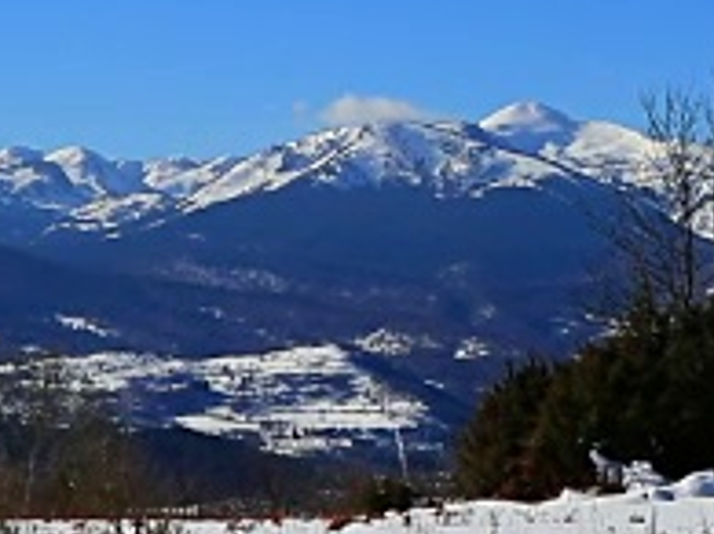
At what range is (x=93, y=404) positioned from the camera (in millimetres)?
46274

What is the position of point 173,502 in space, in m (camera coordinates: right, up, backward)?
(-2.15, -2.80, -28.88)

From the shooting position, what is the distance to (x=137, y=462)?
30.9m

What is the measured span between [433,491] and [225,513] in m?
4.09

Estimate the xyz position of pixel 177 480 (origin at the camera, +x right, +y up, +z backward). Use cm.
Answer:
(-258, -311, -3535)

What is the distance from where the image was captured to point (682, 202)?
4406 cm

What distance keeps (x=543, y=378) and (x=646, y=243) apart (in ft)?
42.7

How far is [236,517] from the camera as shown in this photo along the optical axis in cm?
2771

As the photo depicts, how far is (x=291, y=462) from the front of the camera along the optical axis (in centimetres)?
4375

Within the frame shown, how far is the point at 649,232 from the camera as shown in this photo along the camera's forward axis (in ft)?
143

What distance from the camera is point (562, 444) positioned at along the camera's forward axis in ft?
98.9

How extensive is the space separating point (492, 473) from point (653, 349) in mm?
2737

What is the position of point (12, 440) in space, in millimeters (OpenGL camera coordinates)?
(-6670, -3402, -47963)

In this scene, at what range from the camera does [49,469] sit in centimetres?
3525

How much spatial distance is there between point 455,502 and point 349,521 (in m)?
3.69

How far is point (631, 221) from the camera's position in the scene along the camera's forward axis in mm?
45977
